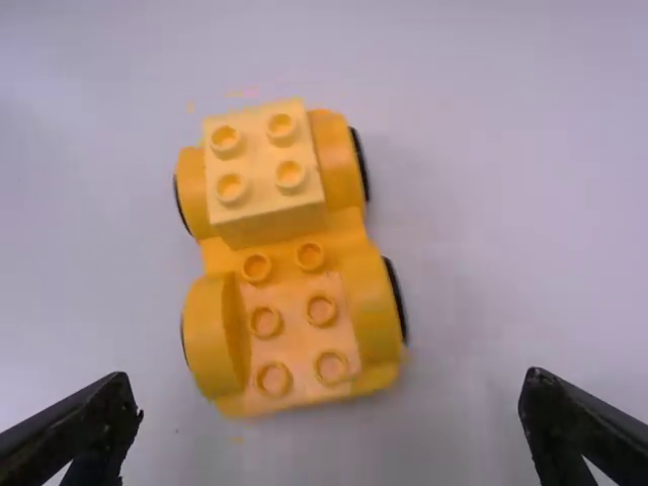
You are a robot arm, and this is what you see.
right shift needed to reach the yellow block seen at (265, 170)?
Answer: no
How much approach distance remains between the fingertips and the yellow block seen at (265, 170)? Reply in plain English.
Answer: 37 millimeters forward.
Vertically, in the tool's frame, how far is it from the tool tip's line to the yellow block seen at (265, 170)? Reply in plain English.
Answer: You need 44 millimeters up.
